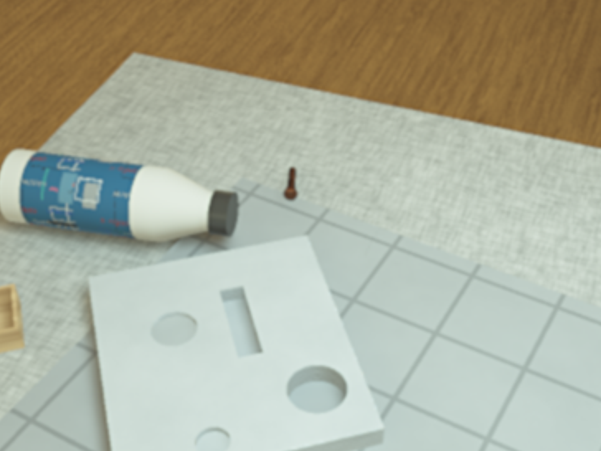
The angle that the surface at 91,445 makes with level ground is 0 deg.
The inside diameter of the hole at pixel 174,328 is 28mm.
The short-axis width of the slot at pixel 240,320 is 15mm.
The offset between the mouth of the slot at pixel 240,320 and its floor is 11mm.
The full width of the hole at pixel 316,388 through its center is 34mm.
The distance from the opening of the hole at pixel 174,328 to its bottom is 4mm.
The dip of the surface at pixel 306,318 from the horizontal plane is 0 deg.
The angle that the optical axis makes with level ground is 42 deg.
